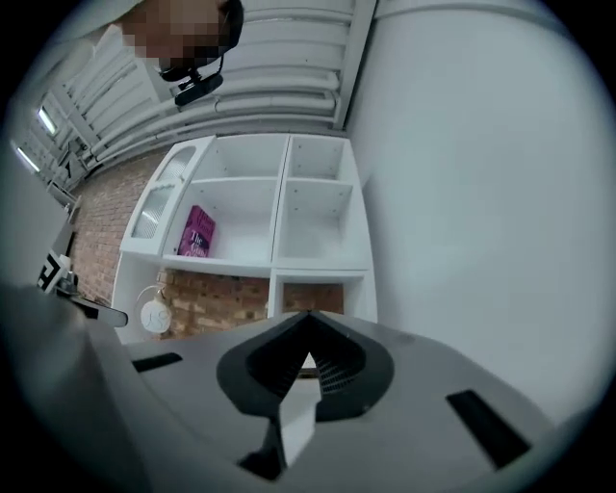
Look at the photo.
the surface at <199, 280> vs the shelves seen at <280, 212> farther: the surface at <199, 280>
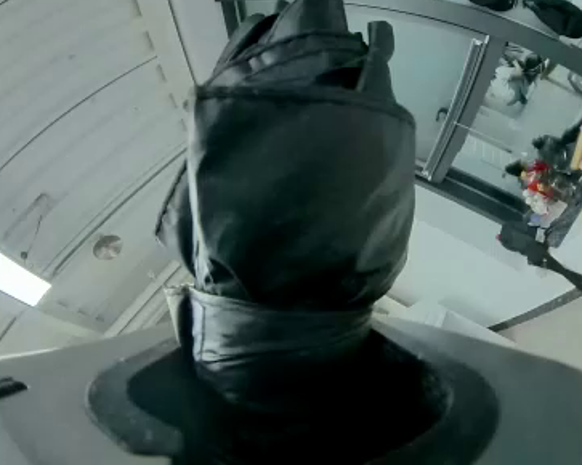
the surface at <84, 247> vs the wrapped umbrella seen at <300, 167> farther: the surface at <84, 247>
